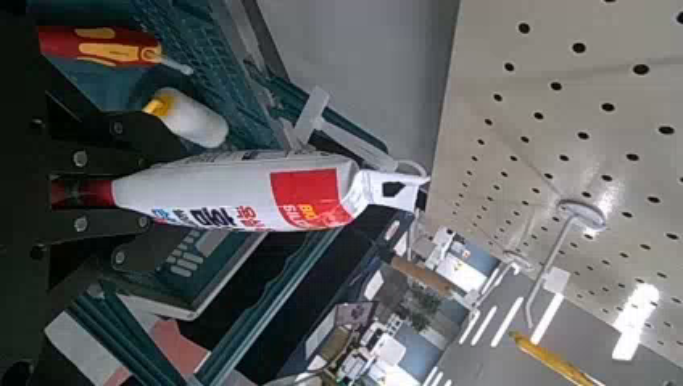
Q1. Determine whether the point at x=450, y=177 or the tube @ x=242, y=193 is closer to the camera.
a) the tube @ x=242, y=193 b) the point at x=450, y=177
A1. a) the tube @ x=242, y=193

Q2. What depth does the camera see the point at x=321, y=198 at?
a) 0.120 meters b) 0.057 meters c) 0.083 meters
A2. c) 0.083 meters

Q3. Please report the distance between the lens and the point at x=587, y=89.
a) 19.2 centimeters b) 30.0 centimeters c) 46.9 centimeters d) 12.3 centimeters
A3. a) 19.2 centimeters

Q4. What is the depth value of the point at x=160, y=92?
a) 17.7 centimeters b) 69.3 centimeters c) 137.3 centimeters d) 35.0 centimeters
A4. d) 35.0 centimeters

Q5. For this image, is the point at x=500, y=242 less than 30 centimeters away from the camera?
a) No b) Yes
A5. a) No

